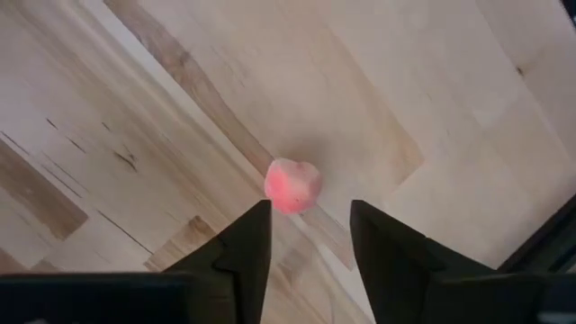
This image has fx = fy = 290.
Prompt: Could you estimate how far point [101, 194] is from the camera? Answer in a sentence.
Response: In this image, the depth of point [101, 194] is roughly 16.9cm.

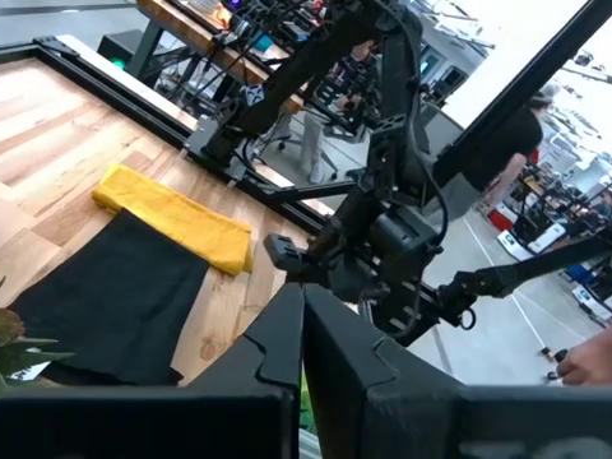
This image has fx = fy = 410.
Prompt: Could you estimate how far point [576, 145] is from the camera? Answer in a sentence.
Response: In this image, the depth of point [576, 145] is roughly 468.5cm.

